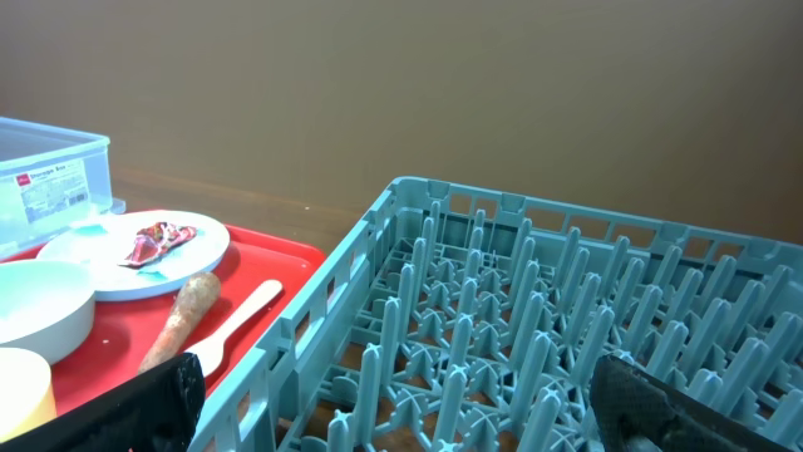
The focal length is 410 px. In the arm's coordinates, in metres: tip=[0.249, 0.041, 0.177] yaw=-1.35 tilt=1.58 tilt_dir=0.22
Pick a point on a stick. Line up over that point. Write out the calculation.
Stick: at (182, 313)
Where the gripper would land: below the image
Offset right in the image ≈ -0.171 m
Offset up in the image ≈ 0.218 m
Image right, in the arm's axes = (cos(yaw), sin(yaw)) = (cos(-1.35), sin(-1.35)) = (0.219, -0.976)
Image up, in the arm's axes = (-sin(yaw), cos(yaw)) = (0.976, 0.219)
Move = offset right × image right + offset up × image up = -0.171 × (0.219, -0.976) + 0.218 × (0.976, 0.219) = (0.175, 0.215) m
Goal = tip + move = (0.249, 0.041) + (0.175, 0.215) = (0.424, 0.256) m
Length of the move = √(0.175² + 0.215²) = 0.277 m
Lined up already (within 0.02 m)? 0.277 ≥ 0.02, so no
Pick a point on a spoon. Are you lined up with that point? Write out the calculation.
Spoon: at (239, 319)
Where the gripper would land: below the image
Offset right in the image ≈ -0.129 m
Offset up in the image ≈ 0.235 m
Image right, in the arm's axes = (cos(yaw), sin(yaw)) = (cos(-1.35), sin(-1.35)) = (0.219, -0.976)
Image up, in the arm's axes = (-sin(yaw), cos(yaw)) = (0.976, 0.219)
Move = offset right × image right + offset up × image up = -0.129 × (0.219, -0.976) + 0.235 × (0.976, 0.219) = (0.201, 0.177) m
Goal = tip + move = (0.249, 0.041) + (0.201, 0.177) = (0.450, 0.218) m
Length of the move = √(0.201² + 0.177²) = 0.268 m
Lined up (within 0.02 m)? 0.268 ≥ 0.02, so no
